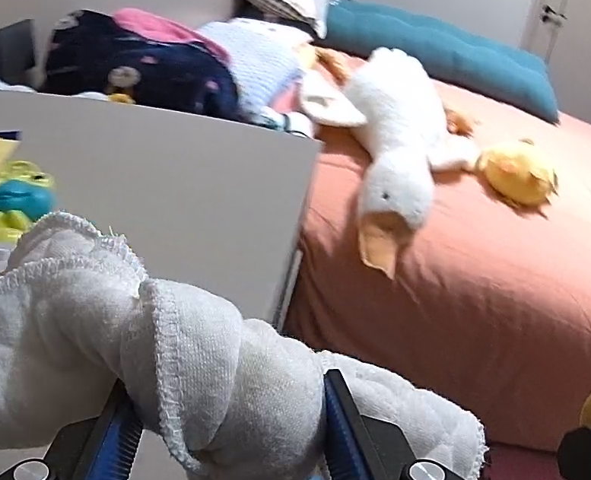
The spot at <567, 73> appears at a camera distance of 2.66 m.
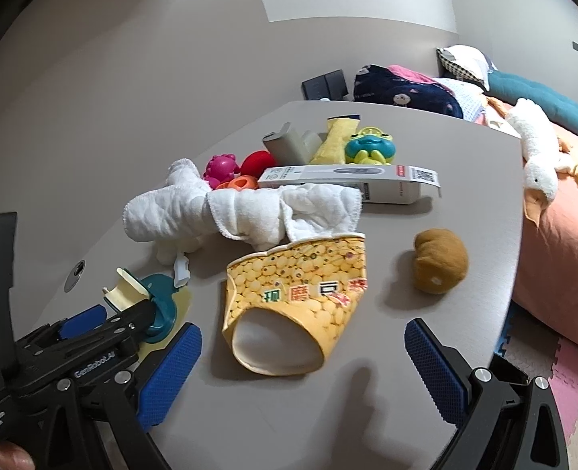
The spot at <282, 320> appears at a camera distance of 0.11 m.
